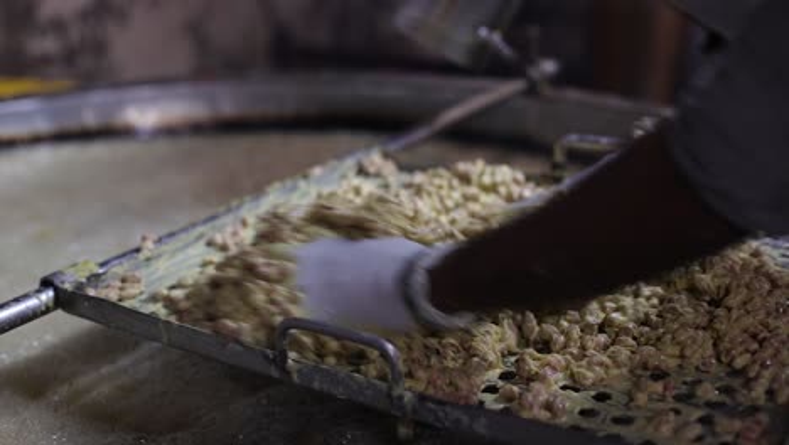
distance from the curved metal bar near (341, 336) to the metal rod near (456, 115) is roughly 2.9ft
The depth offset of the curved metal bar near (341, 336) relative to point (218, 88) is -3.7ft.
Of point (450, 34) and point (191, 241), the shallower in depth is point (191, 241).
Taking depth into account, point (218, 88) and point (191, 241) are 2.7ft apart.
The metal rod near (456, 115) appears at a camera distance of 6.5ft.
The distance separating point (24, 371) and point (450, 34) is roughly 2.4ft.
